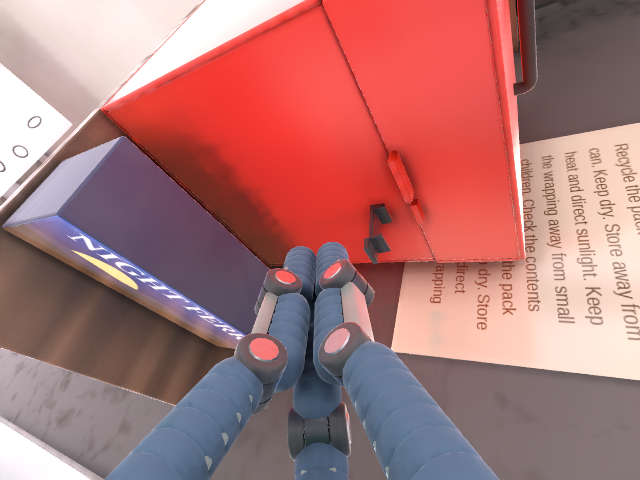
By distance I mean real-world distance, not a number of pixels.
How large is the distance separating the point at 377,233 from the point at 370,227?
0.010 m

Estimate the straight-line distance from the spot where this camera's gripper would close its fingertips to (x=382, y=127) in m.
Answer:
0.101

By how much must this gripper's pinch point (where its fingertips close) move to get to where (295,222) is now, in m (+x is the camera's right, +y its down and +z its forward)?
(-0.022, -0.033, 0.154)

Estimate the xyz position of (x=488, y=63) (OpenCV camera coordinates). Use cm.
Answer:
(7.9, -8.3, 16.0)

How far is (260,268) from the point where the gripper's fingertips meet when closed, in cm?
13.2

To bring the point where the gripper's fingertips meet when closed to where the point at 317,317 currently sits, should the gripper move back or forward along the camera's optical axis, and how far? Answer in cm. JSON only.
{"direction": "back", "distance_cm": 5.1}

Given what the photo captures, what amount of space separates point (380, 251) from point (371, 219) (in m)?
0.025

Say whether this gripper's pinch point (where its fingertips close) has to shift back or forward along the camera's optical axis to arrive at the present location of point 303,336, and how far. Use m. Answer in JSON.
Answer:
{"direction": "back", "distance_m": 0.055}

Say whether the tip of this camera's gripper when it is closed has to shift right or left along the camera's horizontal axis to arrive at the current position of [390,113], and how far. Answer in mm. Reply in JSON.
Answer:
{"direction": "right", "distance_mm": 42}

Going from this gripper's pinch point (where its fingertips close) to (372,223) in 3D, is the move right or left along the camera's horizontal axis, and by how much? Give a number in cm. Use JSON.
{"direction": "right", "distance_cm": 4.1}

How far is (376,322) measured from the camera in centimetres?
32.9

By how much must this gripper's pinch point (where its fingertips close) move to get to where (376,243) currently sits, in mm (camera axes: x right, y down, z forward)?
(43, -14, 87)

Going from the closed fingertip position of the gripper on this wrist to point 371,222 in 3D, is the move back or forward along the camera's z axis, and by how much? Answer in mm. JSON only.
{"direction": "forward", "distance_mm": 92}

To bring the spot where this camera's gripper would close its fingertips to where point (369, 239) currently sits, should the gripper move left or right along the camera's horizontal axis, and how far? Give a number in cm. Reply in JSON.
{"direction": "right", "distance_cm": 3.7}

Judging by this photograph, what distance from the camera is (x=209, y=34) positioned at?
8.97 inches

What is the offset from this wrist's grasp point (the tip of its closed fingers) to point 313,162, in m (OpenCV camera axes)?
(-0.004, -0.073, 0.082)

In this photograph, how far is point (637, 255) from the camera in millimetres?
256

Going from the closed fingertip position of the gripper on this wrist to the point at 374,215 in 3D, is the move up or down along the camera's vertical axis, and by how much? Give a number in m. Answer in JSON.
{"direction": "up", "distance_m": 0.036}

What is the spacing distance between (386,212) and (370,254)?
39mm

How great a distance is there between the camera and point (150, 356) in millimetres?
285
